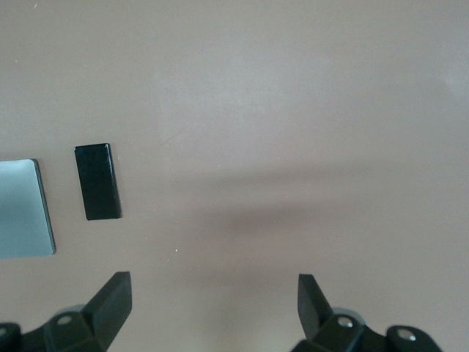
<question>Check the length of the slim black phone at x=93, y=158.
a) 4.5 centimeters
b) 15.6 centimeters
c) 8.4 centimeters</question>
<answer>b)</answer>
